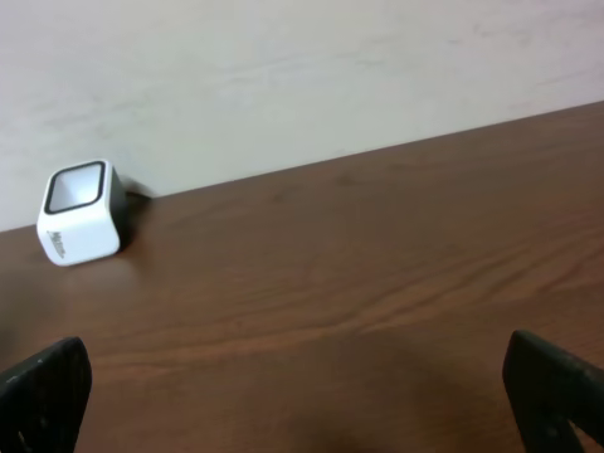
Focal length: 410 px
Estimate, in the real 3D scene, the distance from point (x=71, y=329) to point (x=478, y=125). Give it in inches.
23.0 inches.
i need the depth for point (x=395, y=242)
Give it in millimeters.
402 millimeters.
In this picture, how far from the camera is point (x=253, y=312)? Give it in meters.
0.353 meters.
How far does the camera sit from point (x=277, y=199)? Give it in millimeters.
527 millimeters.
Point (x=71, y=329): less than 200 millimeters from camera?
No.
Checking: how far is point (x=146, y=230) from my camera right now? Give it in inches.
20.5 inches.
